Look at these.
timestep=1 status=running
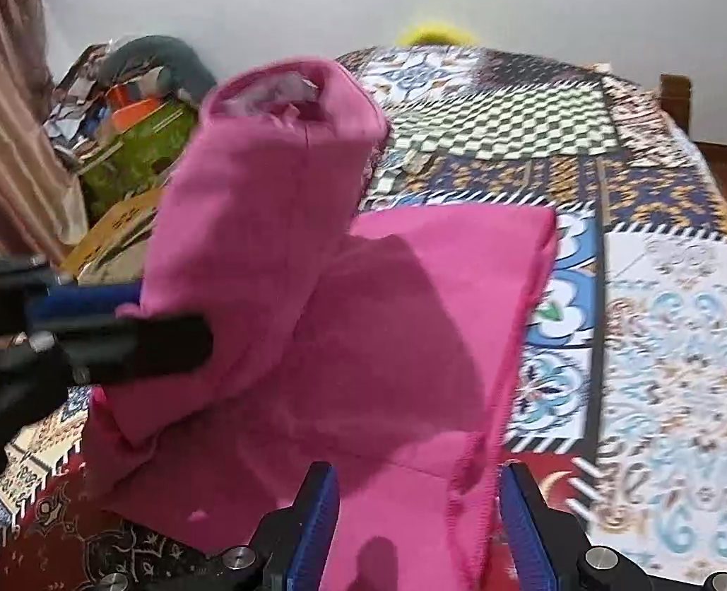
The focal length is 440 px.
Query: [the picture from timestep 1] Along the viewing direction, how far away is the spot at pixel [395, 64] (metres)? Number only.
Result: 0.707
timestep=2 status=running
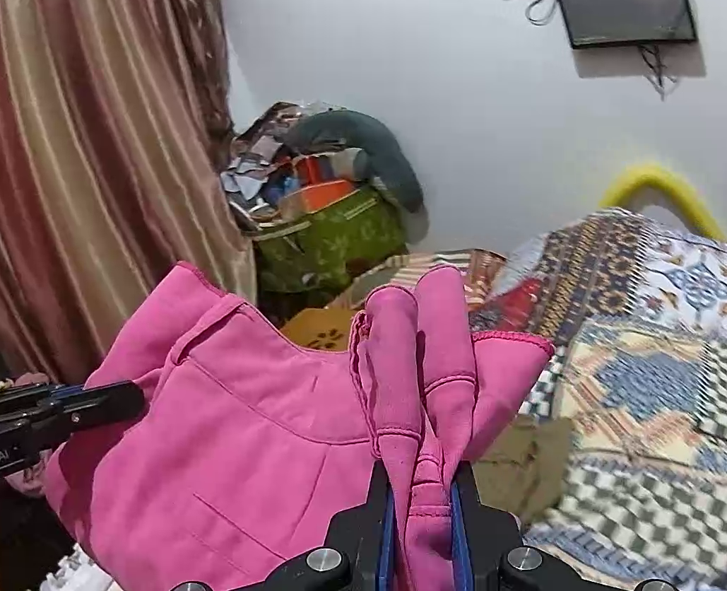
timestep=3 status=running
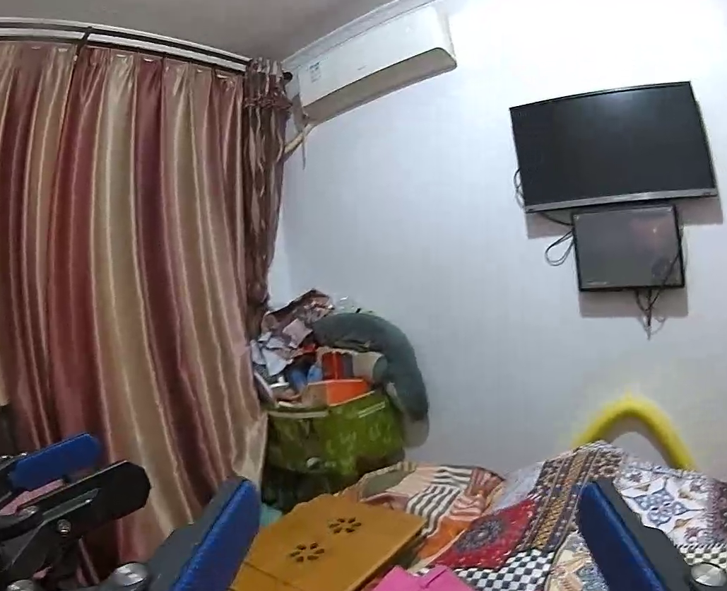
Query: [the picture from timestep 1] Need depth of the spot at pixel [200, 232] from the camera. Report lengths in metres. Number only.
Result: 0.118
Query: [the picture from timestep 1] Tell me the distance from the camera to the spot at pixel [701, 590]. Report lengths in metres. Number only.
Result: 0.049
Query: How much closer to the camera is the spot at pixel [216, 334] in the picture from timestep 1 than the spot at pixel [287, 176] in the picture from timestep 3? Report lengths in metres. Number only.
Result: 2.321
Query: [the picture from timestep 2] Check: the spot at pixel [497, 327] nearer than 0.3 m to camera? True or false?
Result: False
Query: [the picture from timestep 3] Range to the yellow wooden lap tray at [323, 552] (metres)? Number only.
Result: 0.809
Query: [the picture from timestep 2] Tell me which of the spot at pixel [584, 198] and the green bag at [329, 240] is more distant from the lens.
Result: green bag at [329, 240]
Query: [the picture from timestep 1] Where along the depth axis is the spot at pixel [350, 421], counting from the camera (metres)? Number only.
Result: 0.179
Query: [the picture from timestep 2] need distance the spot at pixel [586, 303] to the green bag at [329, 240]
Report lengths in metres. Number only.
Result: 1.121
